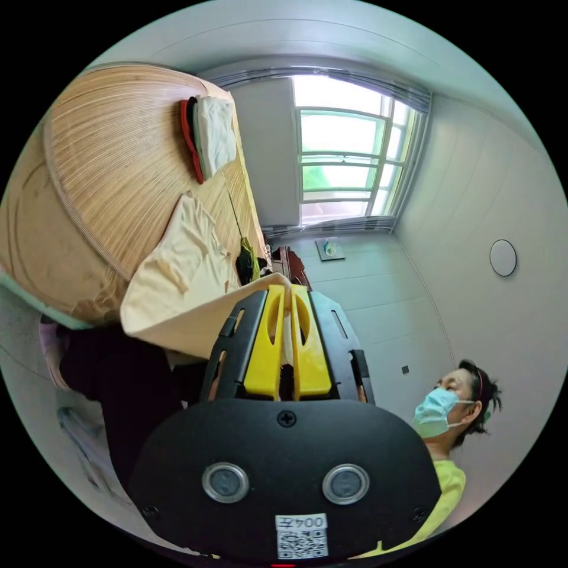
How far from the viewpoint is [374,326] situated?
220.1 centimetres

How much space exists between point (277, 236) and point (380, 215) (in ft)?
6.958

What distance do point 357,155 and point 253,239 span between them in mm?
2136

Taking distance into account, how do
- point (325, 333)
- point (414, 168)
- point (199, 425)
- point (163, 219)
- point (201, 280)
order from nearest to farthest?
point (199, 425)
point (325, 333)
point (163, 219)
point (201, 280)
point (414, 168)

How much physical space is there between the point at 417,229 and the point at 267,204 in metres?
2.706

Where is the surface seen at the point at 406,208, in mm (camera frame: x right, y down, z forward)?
(2344, -1563, 2517)

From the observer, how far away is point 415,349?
1943mm

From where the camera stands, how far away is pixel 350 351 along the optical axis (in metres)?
0.075

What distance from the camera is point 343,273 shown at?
105.88 inches

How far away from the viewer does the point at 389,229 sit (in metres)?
3.059

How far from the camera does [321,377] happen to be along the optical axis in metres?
0.065

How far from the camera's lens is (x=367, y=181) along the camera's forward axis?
2329mm

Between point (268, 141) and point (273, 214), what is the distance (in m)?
1.224

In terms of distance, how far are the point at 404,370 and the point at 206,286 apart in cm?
261.4

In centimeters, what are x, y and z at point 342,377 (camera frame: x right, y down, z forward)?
(2.4, 3.8, 6.4)

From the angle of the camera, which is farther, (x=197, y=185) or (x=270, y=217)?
(x=270, y=217)

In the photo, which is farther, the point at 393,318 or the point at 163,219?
the point at 393,318

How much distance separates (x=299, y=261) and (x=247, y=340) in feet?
9.120

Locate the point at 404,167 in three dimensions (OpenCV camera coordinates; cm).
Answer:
(204.7, -209.7, 196.2)

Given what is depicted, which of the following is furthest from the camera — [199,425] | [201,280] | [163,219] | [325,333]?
[201,280]

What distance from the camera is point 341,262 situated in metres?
2.804

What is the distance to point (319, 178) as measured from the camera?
7.472 ft

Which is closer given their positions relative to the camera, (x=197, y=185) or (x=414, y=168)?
(x=197, y=185)
